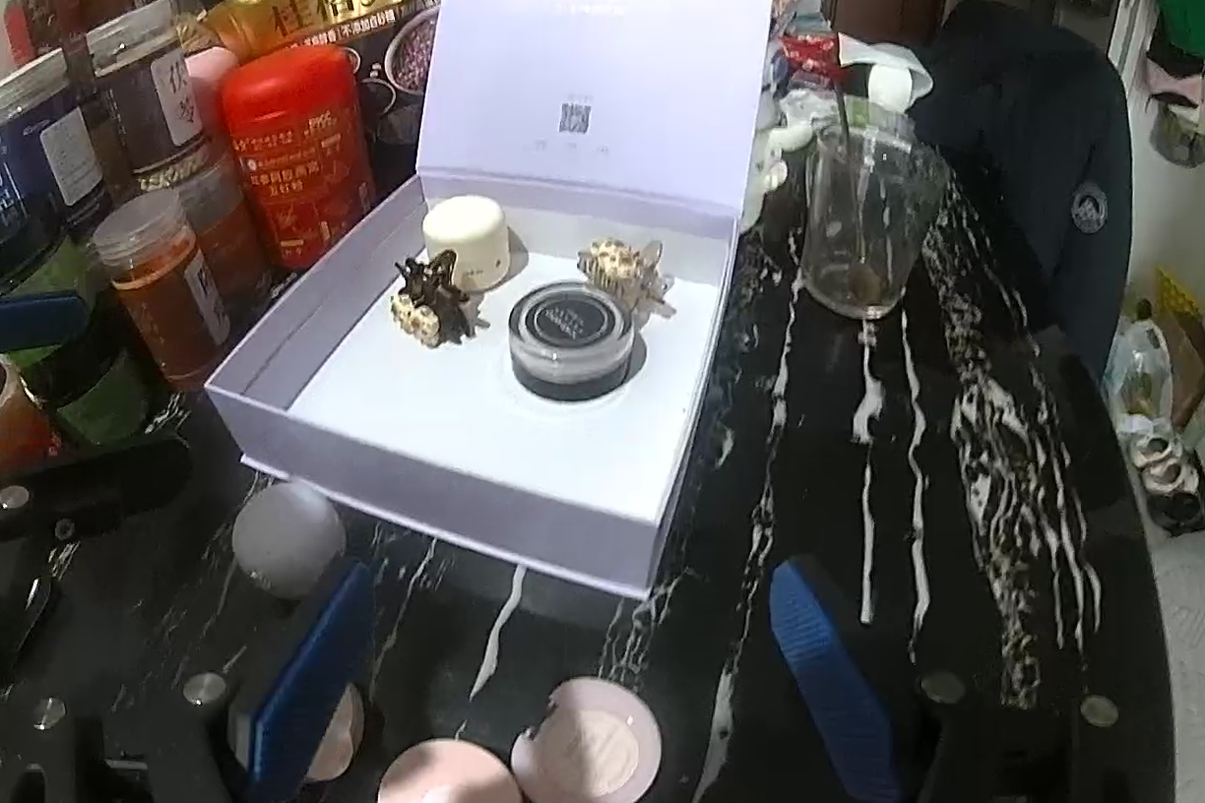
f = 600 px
<question>If the grey round compact were turned to face the black-lidded jar seen at <568, 340>, would it be facing to the right or left in the photo?</question>
<answer>right</answer>
<question>In a re-render with exponential distance fog, which would show stronger contrast, the grey round compact or the red canister?</question>
<answer>the grey round compact</answer>
<question>Suppose a leash fixed at the camera lets a toy go as far as the grey round compact at most. Could the toy get to the cream round jar seen at <465, 240>?</question>
<answer>no</answer>
<question>To crop this photo so the red canister stays in but the black-lidded jar seen at <568, 340> is cut off, which side should I trim from, left or right?</question>
<answer>right</answer>
